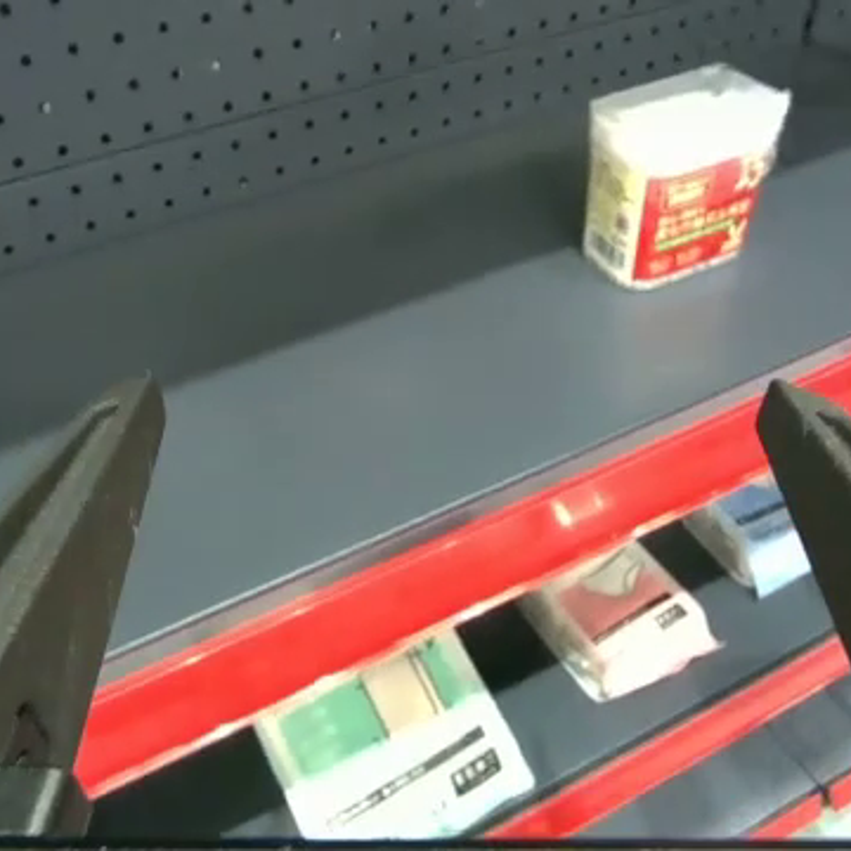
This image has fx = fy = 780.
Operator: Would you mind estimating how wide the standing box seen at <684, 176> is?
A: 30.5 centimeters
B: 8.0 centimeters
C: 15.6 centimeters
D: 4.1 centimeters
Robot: B
